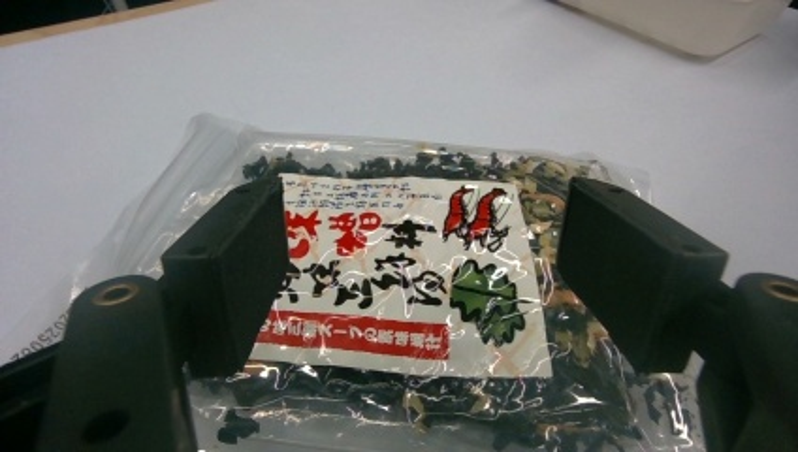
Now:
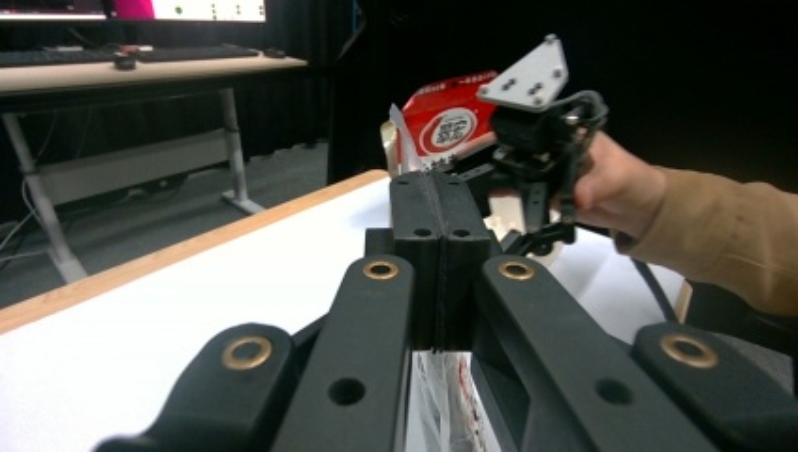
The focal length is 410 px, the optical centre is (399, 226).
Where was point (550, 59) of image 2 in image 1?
out of view
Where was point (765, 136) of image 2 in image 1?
out of view
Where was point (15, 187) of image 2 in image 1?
out of view
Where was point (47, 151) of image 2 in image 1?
out of view
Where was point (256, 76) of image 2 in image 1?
out of view
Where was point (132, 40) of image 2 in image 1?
out of view
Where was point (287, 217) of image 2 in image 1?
out of view
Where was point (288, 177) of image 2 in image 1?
out of view
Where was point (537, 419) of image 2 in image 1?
on the gripper
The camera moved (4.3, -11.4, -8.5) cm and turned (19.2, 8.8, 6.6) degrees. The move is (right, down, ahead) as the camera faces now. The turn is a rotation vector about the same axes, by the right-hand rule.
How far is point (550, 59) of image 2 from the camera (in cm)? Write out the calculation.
Match in image 1: out of view, so can't triangulate
Depth ≈ 27.9 cm
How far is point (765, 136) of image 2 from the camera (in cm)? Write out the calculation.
Match in image 1: out of view, so can't triangulate
Depth ≈ 78.6 cm
